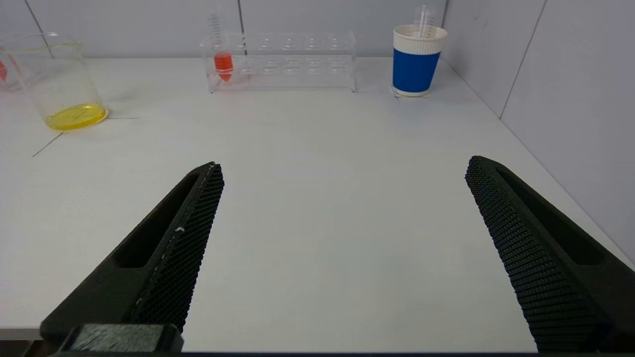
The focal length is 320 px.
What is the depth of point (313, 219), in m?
0.30
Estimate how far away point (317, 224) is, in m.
0.29
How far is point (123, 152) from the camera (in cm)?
38.8
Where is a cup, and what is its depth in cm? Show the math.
Location: (417, 50)
Edge pixels: (419, 96), (420, 37)
Size in pixels = √((420 − 419)² + (96 − 37)²) = 59 px
Actual size ≈ 8.9 cm
Depth = focal length × actual size ÷ size in pixels = 320 × 8.9 ÷ 59 = 48.3 cm
